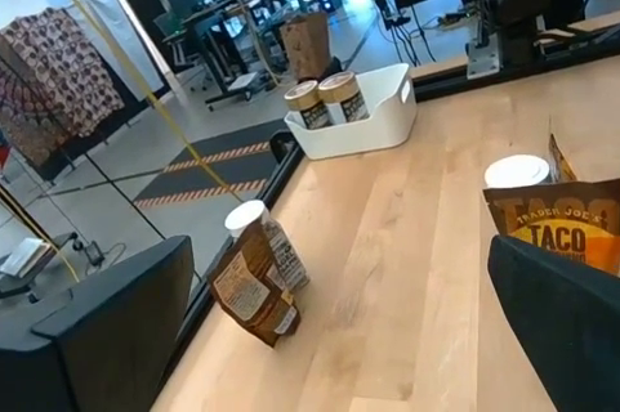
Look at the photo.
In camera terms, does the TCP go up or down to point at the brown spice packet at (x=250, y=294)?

Down.

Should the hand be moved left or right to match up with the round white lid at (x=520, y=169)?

Right.

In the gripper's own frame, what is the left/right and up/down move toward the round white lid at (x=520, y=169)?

Right by 14.6 cm, then down by 3.9 cm.

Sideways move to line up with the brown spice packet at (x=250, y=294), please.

Left by 6.4 cm.

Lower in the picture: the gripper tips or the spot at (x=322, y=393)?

The spot at (x=322, y=393).

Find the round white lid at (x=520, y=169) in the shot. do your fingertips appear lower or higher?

Lower.

